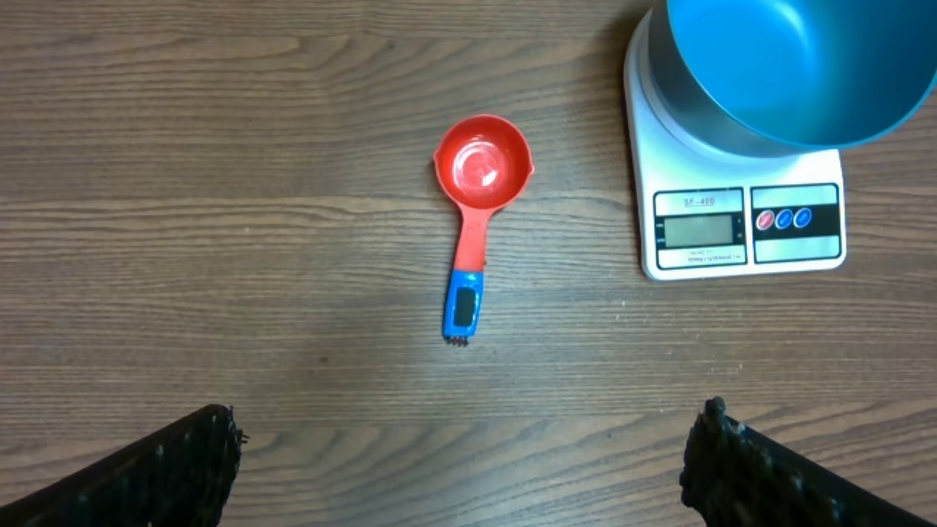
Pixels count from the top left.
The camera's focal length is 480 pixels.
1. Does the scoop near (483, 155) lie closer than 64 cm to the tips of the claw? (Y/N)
Y
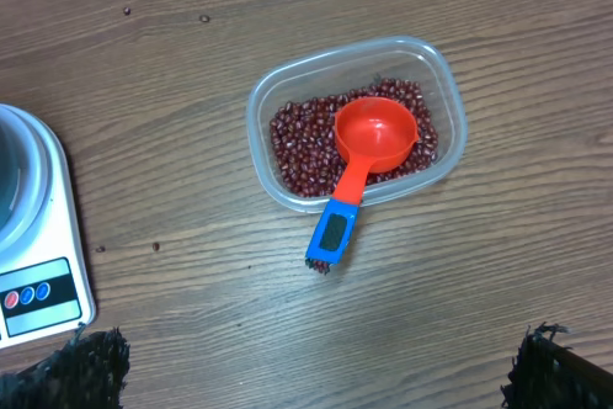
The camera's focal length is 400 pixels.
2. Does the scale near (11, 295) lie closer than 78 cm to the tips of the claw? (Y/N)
Y
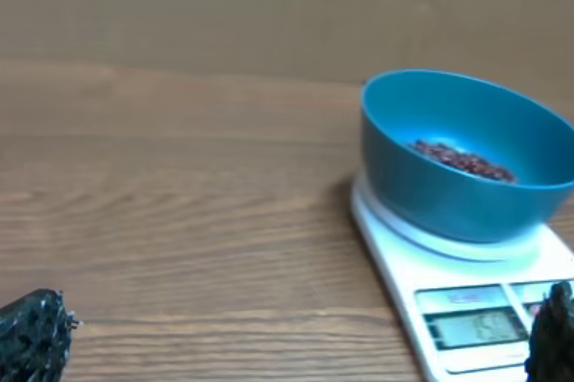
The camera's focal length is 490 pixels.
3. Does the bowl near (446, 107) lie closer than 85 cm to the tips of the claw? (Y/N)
Y
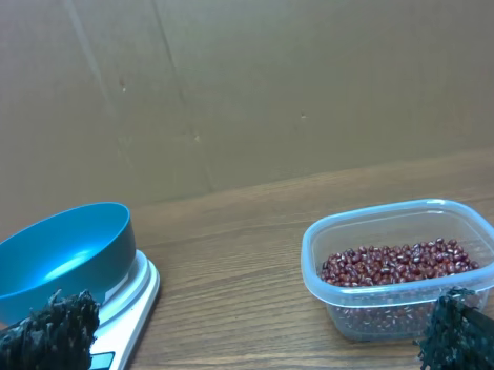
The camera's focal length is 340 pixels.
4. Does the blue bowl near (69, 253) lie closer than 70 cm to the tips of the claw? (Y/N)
Y
